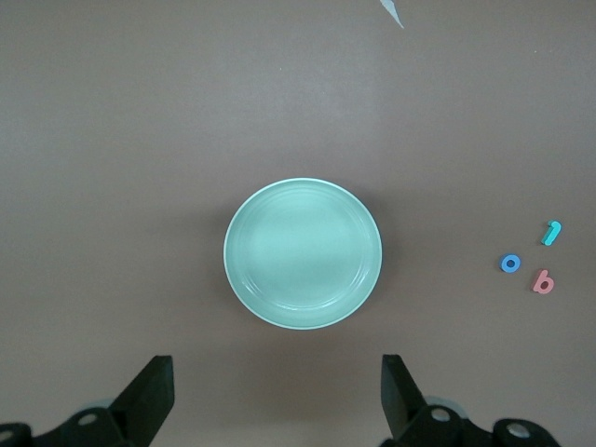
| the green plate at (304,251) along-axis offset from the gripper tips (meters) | 0.308 |
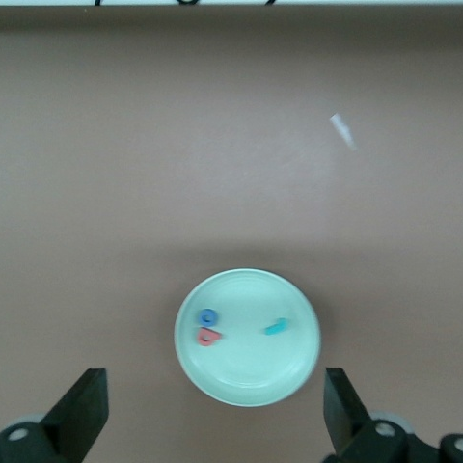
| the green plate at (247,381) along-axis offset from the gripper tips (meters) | 0.361 |
